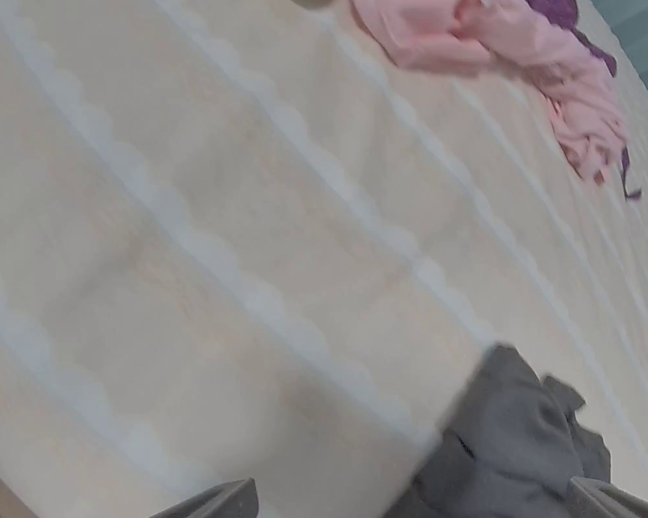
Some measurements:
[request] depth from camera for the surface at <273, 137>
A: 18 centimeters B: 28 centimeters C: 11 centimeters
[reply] A
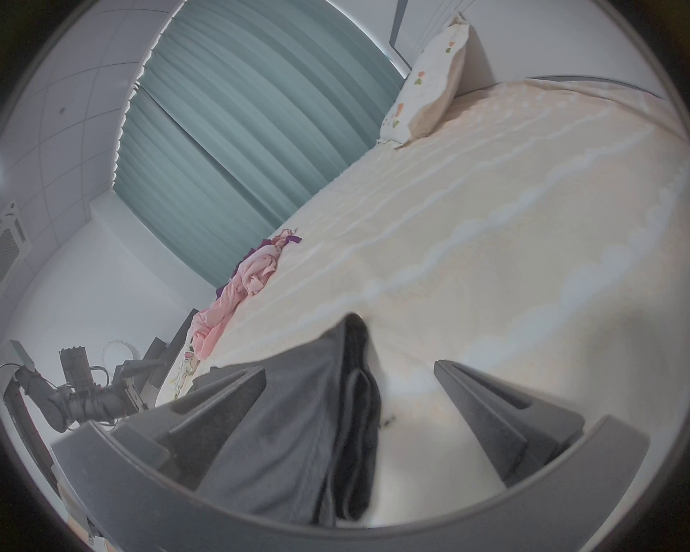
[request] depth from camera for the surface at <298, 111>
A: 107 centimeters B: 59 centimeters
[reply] A
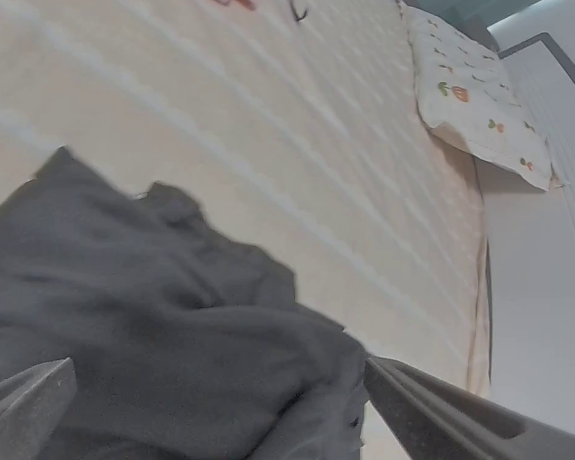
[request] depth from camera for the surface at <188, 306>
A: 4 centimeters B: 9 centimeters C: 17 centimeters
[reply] C
